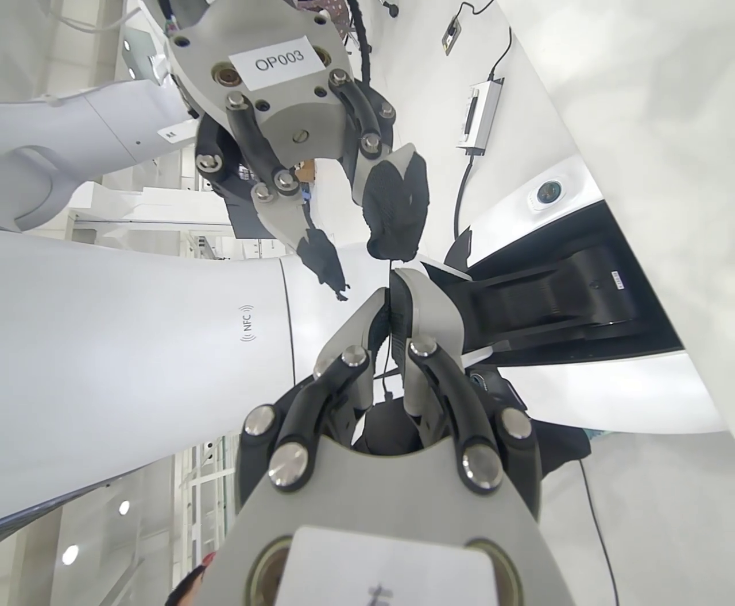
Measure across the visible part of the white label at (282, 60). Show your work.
Actual span ≈ 3.7 cm
Opposite edges: (239, 74), (315, 51)
Span in pixels = √((315 - 239)² + (74 - 51)²) = 79 px
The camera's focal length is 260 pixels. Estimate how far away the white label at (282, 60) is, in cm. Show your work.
Distance = focal length · actual span / span in pixels = 260 · 3.7 / 79 = 12.2 cm
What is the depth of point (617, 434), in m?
0.79
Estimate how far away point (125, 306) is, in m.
0.23
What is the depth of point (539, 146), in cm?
92.3
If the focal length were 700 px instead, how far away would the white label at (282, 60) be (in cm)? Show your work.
Distance = focal length · actual span / span in pixels = 700 · 3.7 / 79 = 32.8 cm
